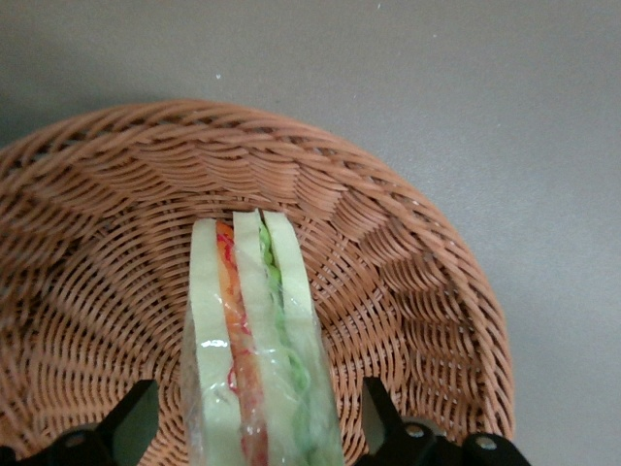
<question>How far apart are point x=435, y=370 and the wrapped sandwich located at x=254, y=349 in real space, point to point?</question>
<answer>4.4 in.</answer>
<question>Please determine how far apart point x=449, y=435 and point x=333, y=211 are.</question>
<answer>5.2 in.</answer>
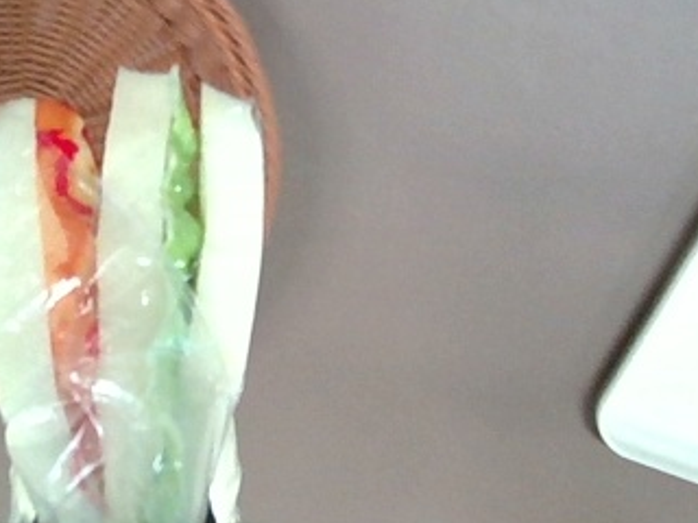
<question>How far apart are point x=306, y=408 and the sandwich located at x=125, y=293 in real space, point to point?</question>
<answer>17.2 in.</answer>
<question>Please determine how far apart point x=498, y=83 and point x=478, y=112 are.</question>
<answer>0.8 in.</answer>
